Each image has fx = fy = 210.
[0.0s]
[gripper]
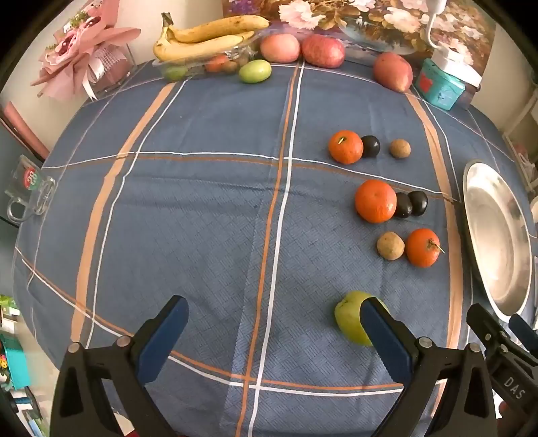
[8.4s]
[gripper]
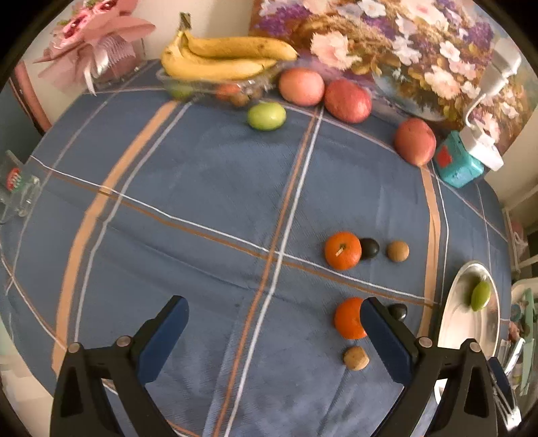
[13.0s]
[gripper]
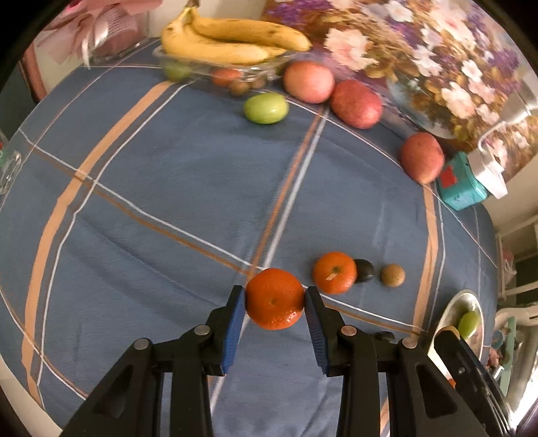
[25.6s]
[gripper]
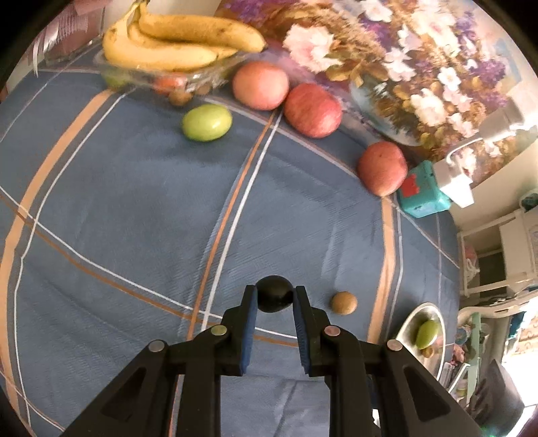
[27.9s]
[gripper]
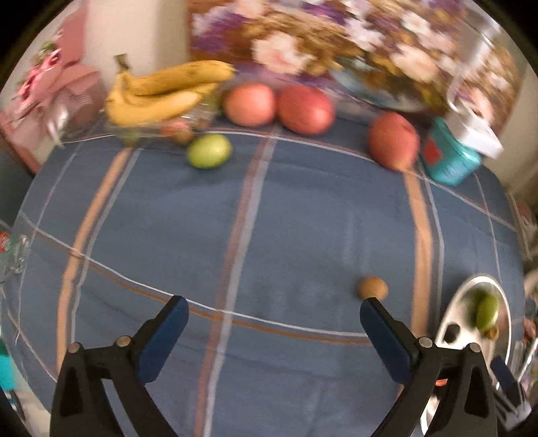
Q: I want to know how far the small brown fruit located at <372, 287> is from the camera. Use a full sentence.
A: The picture puts the small brown fruit located at <372, 287> at a depth of 0.166 m.
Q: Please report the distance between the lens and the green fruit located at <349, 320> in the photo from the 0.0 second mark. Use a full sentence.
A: The camera is separated from the green fruit located at <349, 320> in the photo from the 0.0 second mark by 0.175 m.
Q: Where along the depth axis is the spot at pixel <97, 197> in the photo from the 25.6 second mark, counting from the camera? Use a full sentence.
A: The depth of the spot at pixel <97, 197> in the photo from the 25.6 second mark is 0.134 m.
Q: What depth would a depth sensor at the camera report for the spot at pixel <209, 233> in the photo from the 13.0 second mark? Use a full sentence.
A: The spot at pixel <209, 233> in the photo from the 13.0 second mark appears at a camera distance of 0.169 m.
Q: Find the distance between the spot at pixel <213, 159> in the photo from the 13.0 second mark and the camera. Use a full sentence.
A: The spot at pixel <213, 159> in the photo from the 13.0 second mark has a depth from the camera of 0.189 m.
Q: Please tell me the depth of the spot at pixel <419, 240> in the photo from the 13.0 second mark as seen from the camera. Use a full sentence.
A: Looking through the camera, the spot at pixel <419, 240> in the photo from the 13.0 second mark is about 0.218 m away.
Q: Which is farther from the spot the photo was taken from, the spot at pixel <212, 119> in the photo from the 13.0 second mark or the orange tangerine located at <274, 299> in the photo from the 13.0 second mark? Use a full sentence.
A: Ranking the spot at pixel <212, 119> in the photo from the 13.0 second mark and the orange tangerine located at <274, 299> in the photo from the 13.0 second mark by depth, the farther comes out as the spot at pixel <212, 119> in the photo from the 13.0 second mark.
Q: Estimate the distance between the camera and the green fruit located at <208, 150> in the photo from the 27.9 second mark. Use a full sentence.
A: The green fruit located at <208, 150> in the photo from the 27.9 second mark sits 0.210 m from the camera.
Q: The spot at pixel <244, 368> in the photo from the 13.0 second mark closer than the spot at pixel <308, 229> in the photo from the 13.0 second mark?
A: Yes
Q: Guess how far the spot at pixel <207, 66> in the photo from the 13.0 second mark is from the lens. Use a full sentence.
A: The camera sees the spot at pixel <207, 66> in the photo from the 13.0 second mark at a depth of 0.178 m.
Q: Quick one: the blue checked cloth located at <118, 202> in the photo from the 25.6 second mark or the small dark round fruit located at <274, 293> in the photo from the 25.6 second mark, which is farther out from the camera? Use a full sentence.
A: Out of the small dark round fruit located at <274, 293> in the photo from the 25.6 second mark and the blue checked cloth located at <118, 202> in the photo from the 25.6 second mark, the one further from the camera is the blue checked cloth.
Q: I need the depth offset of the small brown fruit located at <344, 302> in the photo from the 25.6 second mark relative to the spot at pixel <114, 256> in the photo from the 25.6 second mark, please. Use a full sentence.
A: Taking the spot at pixel <114, 256> in the photo from the 25.6 second mark as the reference, the small brown fruit located at <344, 302> in the photo from the 25.6 second mark is farther away by 0.057 m.
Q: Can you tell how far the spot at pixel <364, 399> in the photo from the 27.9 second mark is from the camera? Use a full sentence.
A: From where the picture was taken, the spot at pixel <364, 399> in the photo from the 27.9 second mark is about 0.140 m away.
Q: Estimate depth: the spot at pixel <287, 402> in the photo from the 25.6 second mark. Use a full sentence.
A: The picture puts the spot at pixel <287, 402> in the photo from the 25.6 second mark at a depth of 0.155 m.
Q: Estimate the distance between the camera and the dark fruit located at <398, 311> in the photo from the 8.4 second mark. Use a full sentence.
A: From where the picture was taken, the dark fruit located at <398, 311> in the photo from the 8.4 second mark is about 0.175 m away.
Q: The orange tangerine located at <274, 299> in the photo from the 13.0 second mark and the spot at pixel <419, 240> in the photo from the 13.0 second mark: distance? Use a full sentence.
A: A string stretched from the orange tangerine located at <274, 299> in the photo from the 13.0 second mark to the spot at pixel <419, 240> in the photo from the 13.0 second mark would measure 0.217 m.
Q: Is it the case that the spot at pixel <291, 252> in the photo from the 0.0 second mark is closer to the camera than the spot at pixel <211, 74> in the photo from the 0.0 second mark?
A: Yes
